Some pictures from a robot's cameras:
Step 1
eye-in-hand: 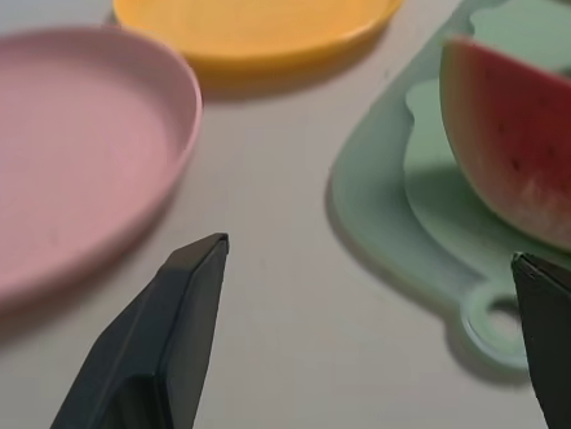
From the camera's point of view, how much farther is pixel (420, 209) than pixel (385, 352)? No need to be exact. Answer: 4 cm.
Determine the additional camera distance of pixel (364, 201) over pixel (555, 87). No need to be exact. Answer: 5 cm.
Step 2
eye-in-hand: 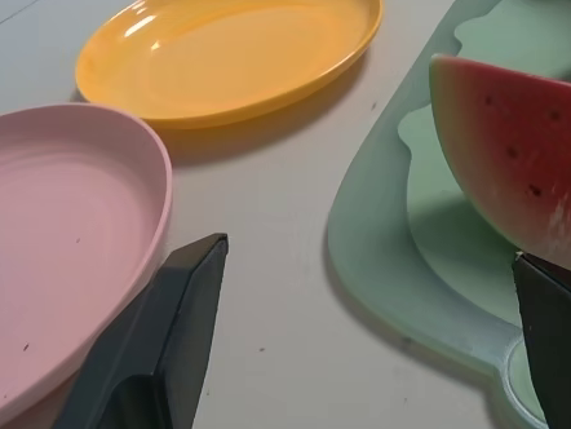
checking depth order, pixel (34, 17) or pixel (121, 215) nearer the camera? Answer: Pixel (121, 215).
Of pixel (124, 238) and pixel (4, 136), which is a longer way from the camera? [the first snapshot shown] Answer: Pixel (4, 136).
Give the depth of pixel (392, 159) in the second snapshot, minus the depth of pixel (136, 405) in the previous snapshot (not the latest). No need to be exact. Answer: 14 cm.
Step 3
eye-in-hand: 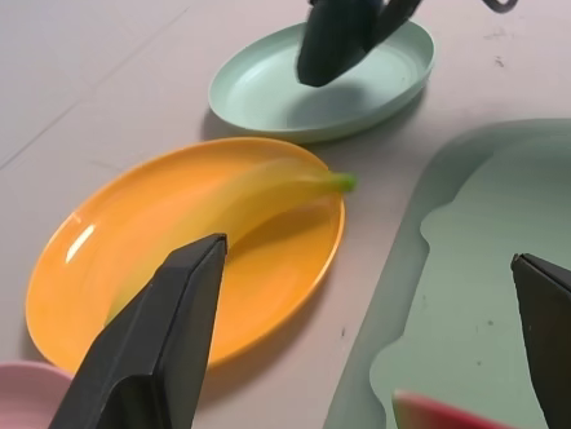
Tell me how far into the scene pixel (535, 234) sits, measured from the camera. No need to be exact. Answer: 25 cm.
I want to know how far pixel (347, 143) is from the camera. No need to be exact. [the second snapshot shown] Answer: 24 cm.
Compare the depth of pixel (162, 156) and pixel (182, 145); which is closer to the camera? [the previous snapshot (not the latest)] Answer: Pixel (162, 156).
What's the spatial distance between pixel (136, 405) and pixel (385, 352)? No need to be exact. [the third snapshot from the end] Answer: 11 cm.
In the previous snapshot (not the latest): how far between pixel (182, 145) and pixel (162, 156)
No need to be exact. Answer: 5 cm.
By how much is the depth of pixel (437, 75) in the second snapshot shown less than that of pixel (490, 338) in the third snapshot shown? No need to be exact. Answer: 6 cm.
